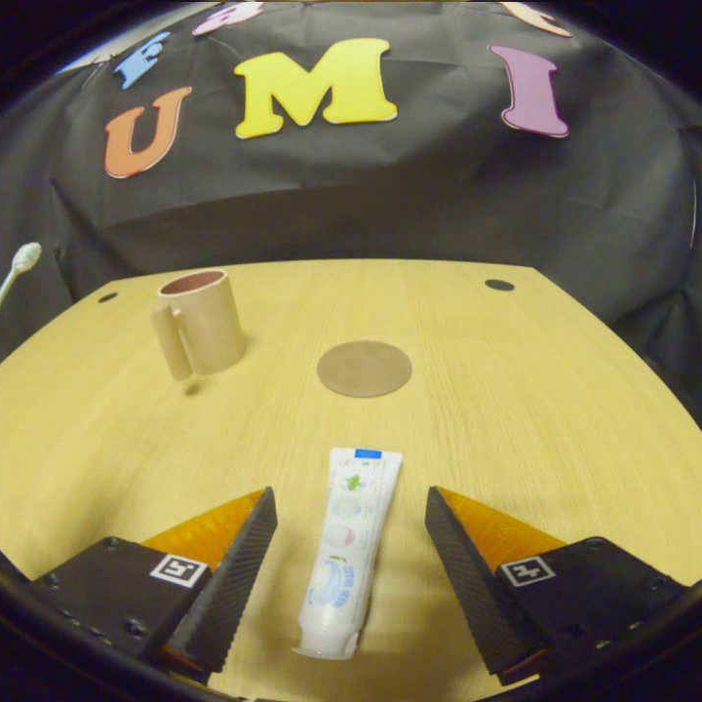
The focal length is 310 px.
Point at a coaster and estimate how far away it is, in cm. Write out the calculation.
Location: (363, 369)
Edges: (317, 369), (411, 369)
Apparent size = 411 - 317 = 94 px
Actual size ≈ 8.5 cm
Depth = focal length * actual size / apparent size = 310 * 8.5 / 94 = 28.0 cm
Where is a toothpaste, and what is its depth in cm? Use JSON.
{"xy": [350, 545], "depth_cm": 13.6}
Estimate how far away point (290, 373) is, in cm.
27.8
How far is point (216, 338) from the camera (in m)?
0.27
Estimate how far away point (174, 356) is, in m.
0.23
